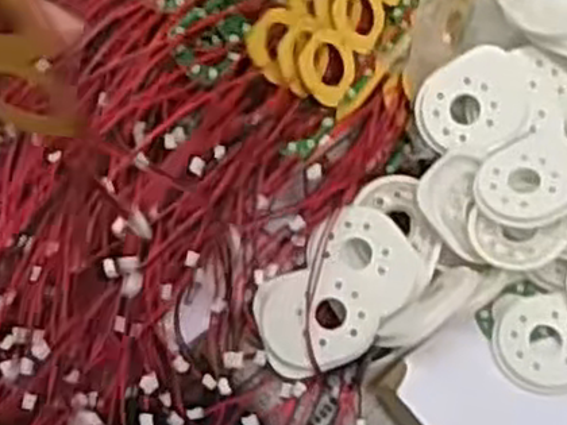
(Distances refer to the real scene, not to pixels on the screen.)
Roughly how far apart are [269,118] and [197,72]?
0.041 meters

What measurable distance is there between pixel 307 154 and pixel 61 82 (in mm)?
121

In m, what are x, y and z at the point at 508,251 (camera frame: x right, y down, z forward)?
(0.107, 0.019, 0.458)

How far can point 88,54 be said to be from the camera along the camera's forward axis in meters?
0.466

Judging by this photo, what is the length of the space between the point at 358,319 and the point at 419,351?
1.29 inches

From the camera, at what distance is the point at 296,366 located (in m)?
0.457

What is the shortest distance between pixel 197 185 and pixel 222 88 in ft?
0.162

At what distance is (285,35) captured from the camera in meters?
0.472

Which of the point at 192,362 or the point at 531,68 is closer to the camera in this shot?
the point at 192,362

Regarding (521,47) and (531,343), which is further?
(521,47)

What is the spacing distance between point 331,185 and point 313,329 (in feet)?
0.248

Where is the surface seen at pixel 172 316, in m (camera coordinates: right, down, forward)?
(-0.053, 0.049, 0.453)

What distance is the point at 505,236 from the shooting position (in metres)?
0.470

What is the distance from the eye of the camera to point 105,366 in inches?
17.24

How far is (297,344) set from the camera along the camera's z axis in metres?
0.456

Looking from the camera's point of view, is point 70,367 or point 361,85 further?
point 361,85

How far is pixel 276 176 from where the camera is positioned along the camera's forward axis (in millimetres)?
468

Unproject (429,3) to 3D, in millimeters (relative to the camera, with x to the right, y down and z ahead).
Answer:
(79, -112, 528)

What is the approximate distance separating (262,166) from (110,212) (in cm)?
7.5

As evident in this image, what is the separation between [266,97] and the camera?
0.467 meters

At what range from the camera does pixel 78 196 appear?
0.451 metres
